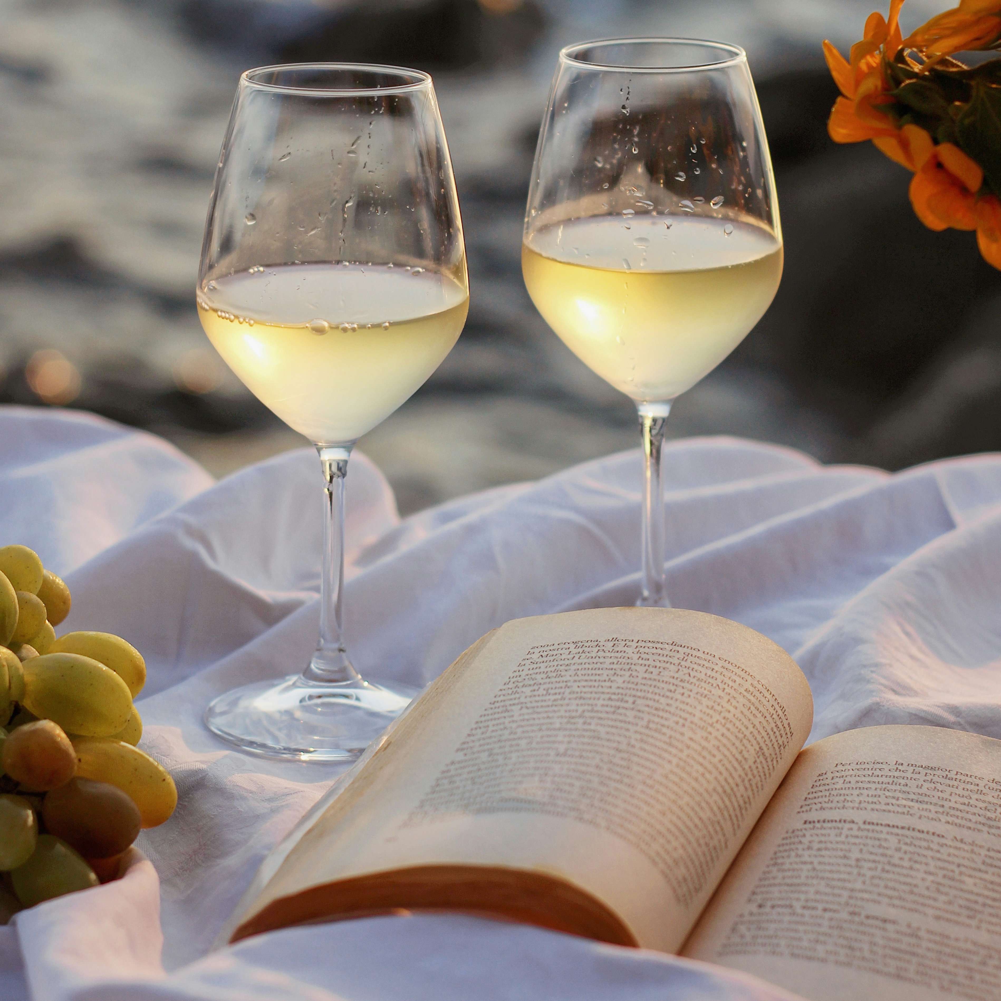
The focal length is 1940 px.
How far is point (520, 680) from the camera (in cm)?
54.5
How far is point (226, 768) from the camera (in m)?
0.572
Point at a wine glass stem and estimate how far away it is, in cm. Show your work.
Position in the image: (333, 572)
Edges: (331, 682), (335, 446)
Size in the image = √((335 - 331)² + (682 - 446)²) = 236 px
Actual size ≈ 7.7 cm
Distance = focal length × actual size / size in the image = 1940 × 7.7 / 236 = 63.3 cm
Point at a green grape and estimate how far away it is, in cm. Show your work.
Position in the image: (76, 694)
Edges: (21, 667), (128, 716)
Size in the image = √((128 - 21)² + (716 - 667)²) = 118 px
Actual size ≈ 3.1 cm
Distance = focal length × actual size / size in the image = 1940 × 3.1 / 118 = 51.0 cm
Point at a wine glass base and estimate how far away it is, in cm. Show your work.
Position in the image: (306, 717)
Edges: (206, 723), (408, 703)
Size in the image = √((408 - 206)² + (723 - 703)²) = 203 px
Actual size ≈ 6.5 cm
Distance = focal length × actual size / size in the image = 1940 × 6.5 / 203 = 62.1 cm
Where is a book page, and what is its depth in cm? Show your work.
Position in the image: (574, 765)
Edges: (241, 909), (810, 705)
Size in the image = √((810 - 241)² + (909 - 705)²) = 604 px
Actual size ≈ 15.8 cm
Distance = focal length × actual size / size in the image = 1940 × 15.8 / 604 = 50.7 cm
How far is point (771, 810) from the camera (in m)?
0.531
